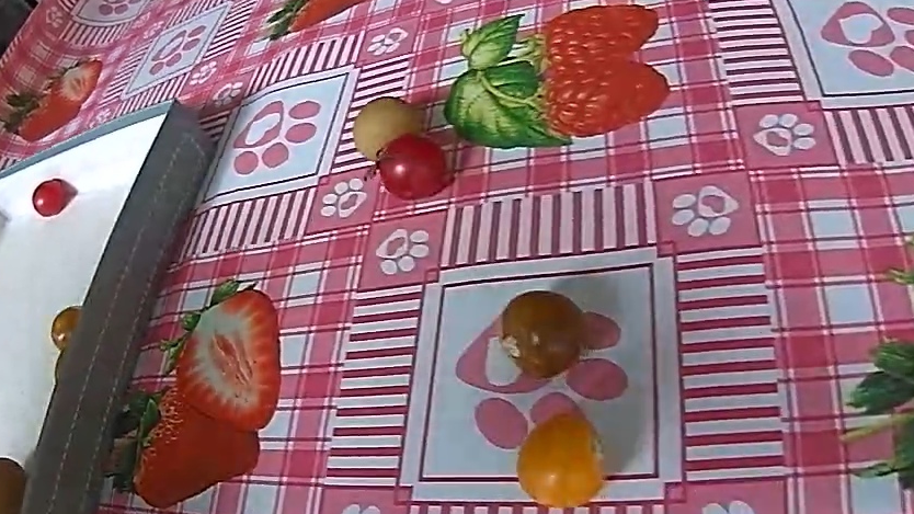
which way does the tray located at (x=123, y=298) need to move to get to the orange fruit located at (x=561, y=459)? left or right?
Right.

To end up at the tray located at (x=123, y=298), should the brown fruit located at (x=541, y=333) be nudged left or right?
Left.

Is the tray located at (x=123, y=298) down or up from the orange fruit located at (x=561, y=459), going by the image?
Up.

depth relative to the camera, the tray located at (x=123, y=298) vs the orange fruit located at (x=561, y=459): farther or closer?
Farther.

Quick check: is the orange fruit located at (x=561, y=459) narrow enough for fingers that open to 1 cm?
No.

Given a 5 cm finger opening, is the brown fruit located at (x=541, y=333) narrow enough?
Yes.

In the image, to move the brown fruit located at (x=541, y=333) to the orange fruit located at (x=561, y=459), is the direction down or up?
Down.

